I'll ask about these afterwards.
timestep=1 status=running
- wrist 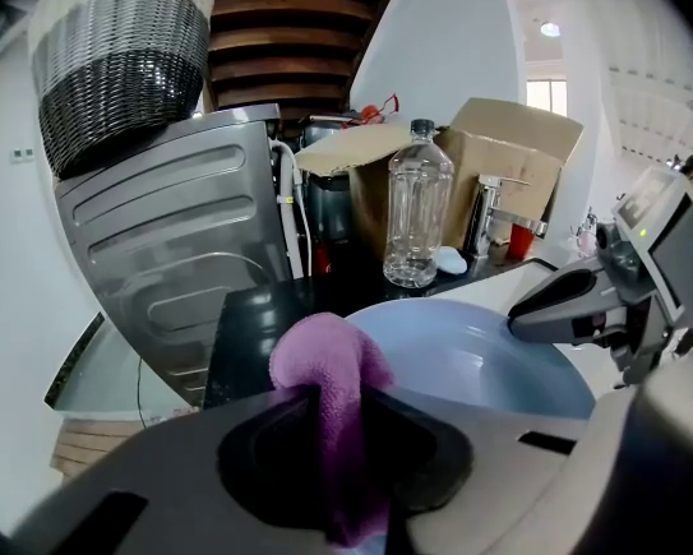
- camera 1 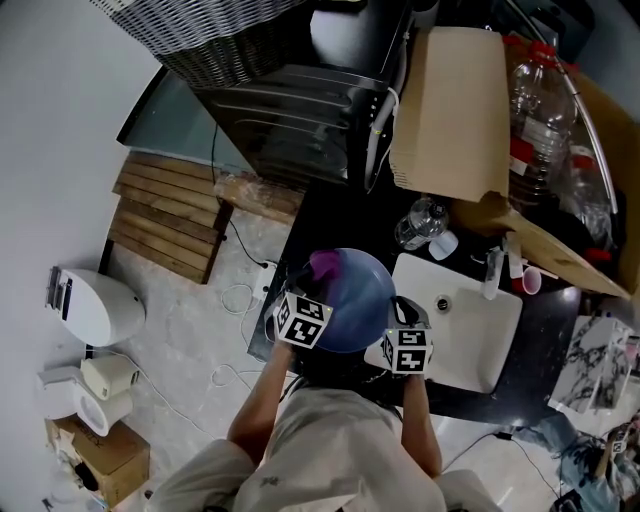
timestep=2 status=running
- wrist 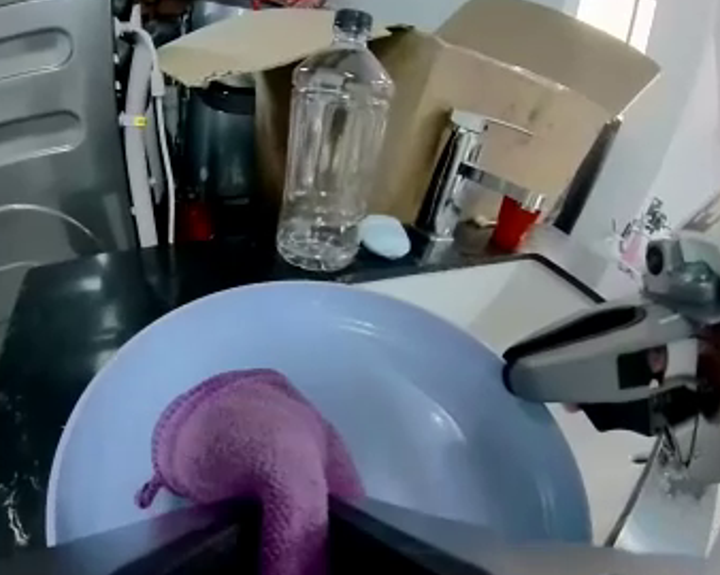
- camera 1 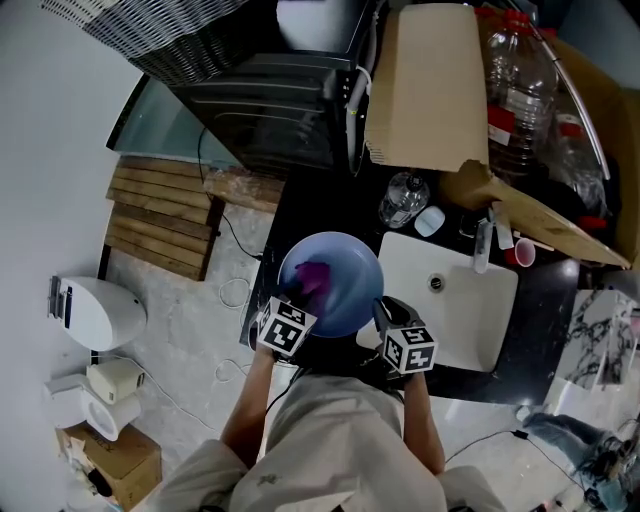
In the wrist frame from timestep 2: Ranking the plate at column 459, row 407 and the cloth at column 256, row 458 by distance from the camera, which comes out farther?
The plate.
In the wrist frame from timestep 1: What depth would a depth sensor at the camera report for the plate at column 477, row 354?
~6.7 inches.
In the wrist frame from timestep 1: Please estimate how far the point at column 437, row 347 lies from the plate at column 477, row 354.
~1.8 inches.
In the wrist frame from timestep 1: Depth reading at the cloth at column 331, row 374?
~3.3 inches.
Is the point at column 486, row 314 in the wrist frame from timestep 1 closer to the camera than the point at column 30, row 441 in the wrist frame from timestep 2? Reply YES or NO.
NO.
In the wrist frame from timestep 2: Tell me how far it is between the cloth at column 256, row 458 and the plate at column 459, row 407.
~6.3 inches.
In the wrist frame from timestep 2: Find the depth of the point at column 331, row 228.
~11.8 inches.
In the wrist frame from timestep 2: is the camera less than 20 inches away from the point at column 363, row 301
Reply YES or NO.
YES.
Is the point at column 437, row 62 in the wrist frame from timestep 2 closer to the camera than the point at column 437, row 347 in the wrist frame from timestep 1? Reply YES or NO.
NO.
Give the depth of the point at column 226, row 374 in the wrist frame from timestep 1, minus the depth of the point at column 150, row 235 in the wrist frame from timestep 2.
-9.5 inches.
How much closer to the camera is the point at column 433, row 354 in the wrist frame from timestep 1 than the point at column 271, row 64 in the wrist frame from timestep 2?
2.9 inches.
